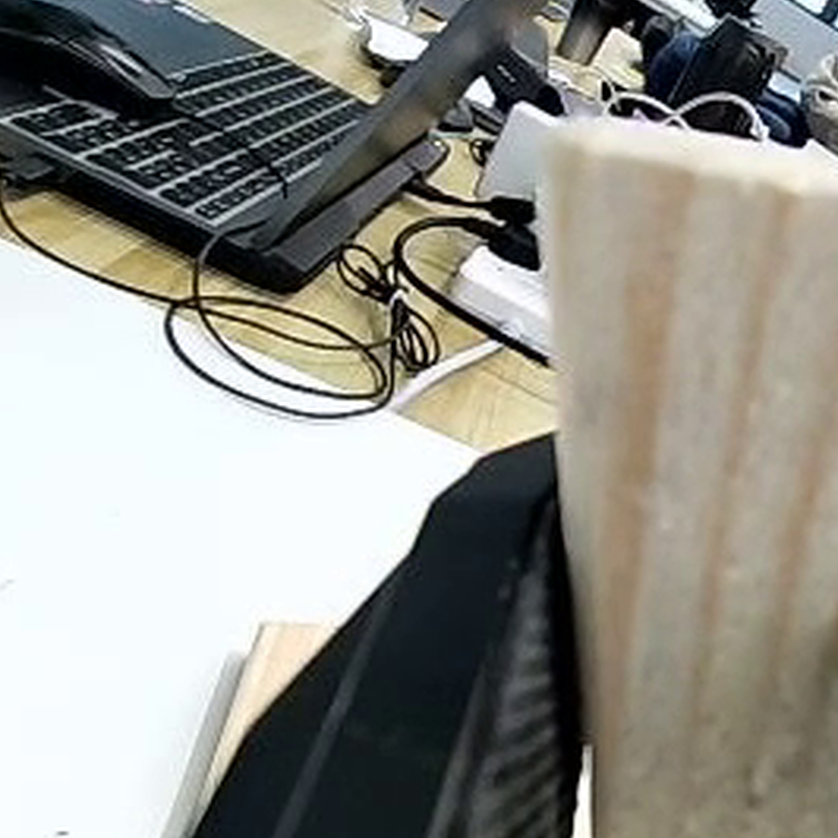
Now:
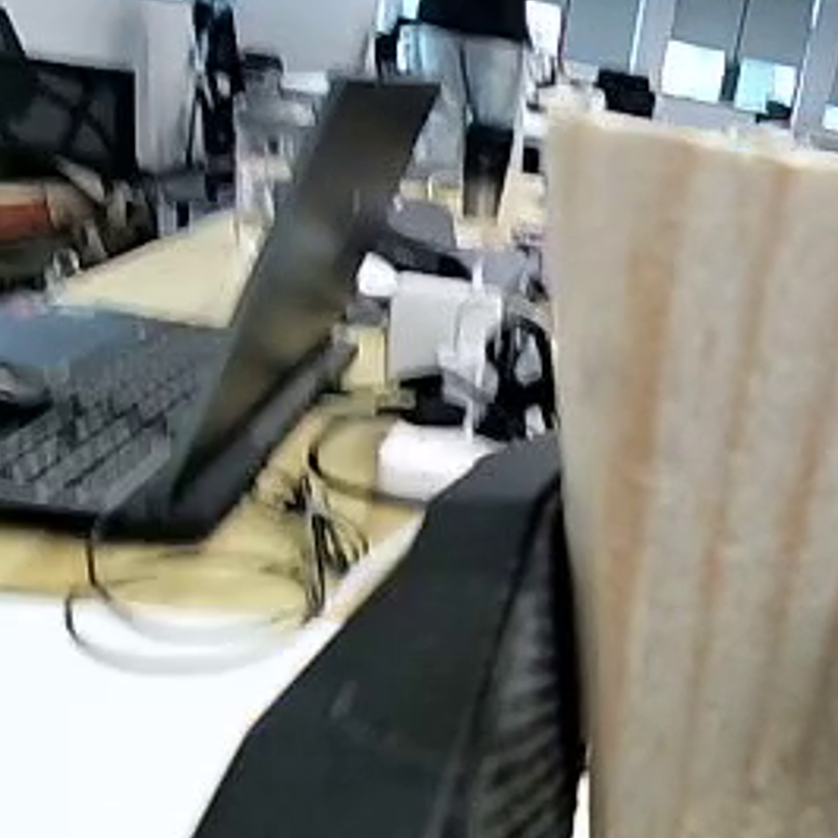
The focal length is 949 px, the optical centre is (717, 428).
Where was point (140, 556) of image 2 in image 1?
[235, 287]
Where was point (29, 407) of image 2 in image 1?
[149, 106]
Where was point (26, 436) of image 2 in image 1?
[146, 136]
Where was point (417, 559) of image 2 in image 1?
on the gripper
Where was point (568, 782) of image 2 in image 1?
on the gripper
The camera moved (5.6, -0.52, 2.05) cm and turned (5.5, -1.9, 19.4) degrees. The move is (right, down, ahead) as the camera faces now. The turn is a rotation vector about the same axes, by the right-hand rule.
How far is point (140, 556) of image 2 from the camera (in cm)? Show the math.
In image 1: (235, 287)
Lens distortion: small
With the camera's turn undone = (235, 287) rotated by (-5.5, 1.9, -19.4) degrees = (270, 538)
Disparity in x = 270 - 140 = 130 px
Pixels from centre = 270 - 717 = -447 px
Depth = (focal length · move right - pixels from centre · move ahead) / disparity = (949 · 5.6 - (-447) · 2.05) / 130 = (5314.4 - (-916.35)) / 130 = 6230.75 / 130 = 47.9 cm
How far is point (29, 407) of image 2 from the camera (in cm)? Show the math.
In image 1: (149, 106)
Lens distortion: small
With the camera's turn undone = (149, 106) rotated by (-5.5, 1.9, -19.4) degrees = (143, 400)
Disparity in x = 143 - 29 = 114 px
Pixels from centre = 143 - 717 = -574 px
Depth = (focal length · move right - pixels from centre · move ahead) / disparity = (949 · 5.6 - (-574) · 2.05) / 114 = (5314.4 - (-1176.7)) / 114 = 6491.1 / 114 = 56.9 cm
